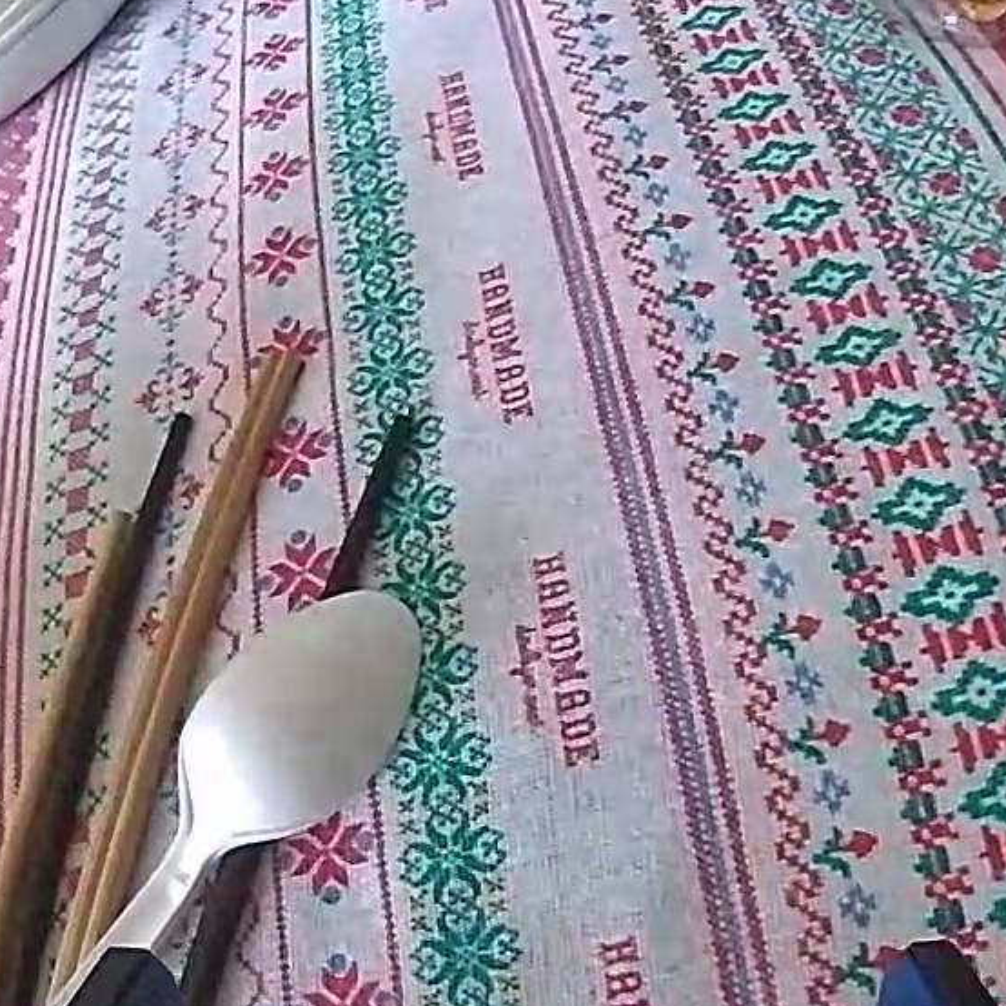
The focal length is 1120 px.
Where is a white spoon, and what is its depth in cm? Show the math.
Pixel: (302, 721)
Endpoints: (193, 705), (289, 835)
Apparent size = √((289 - 193)² + (835 - 705)²) = 162 px
True size ≈ 2.9 cm
Depth = focal length × true size / apparent size = 1120 × 2.9 / 162 = 20.0 cm
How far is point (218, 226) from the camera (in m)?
0.259
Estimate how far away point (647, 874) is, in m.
0.176
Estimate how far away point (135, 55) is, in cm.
30.3
